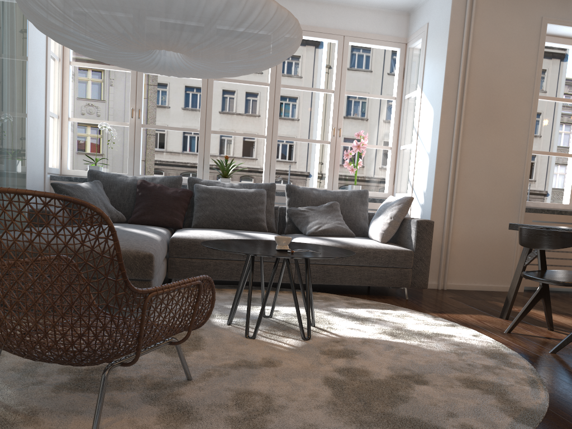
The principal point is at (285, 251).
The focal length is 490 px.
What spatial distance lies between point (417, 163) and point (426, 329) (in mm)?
2355

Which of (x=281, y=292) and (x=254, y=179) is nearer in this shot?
(x=281, y=292)

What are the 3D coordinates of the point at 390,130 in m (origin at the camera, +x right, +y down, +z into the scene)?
(7.13, -8.21, 33.63)

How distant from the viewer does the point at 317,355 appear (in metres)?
2.35

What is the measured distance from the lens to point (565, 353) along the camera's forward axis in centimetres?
272

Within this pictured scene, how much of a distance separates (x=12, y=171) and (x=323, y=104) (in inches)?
2102

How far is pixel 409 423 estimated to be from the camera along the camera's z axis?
168 cm

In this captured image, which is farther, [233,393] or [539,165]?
[539,165]

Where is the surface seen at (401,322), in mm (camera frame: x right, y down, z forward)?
(733, 447, 3139)

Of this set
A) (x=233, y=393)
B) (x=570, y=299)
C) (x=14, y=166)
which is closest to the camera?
(x=233, y=393)

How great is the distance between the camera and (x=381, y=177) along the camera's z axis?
5352 centimetres

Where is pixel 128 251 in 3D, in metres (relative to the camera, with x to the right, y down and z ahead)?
(-0.85, 0.00, 2.65)

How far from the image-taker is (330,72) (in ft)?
177

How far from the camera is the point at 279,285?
2952mm

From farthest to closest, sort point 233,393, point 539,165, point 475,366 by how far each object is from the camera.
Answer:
1. point 539,165
2. point 475,366
3. point 233,393

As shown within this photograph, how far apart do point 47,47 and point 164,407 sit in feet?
12.6

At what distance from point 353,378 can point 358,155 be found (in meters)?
3.46

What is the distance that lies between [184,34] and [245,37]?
290 mm

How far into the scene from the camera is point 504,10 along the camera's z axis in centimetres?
443

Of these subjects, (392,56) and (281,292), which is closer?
(281,292)

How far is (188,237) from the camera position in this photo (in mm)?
3670

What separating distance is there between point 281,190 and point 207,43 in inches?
114

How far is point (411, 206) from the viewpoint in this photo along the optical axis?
4958mm
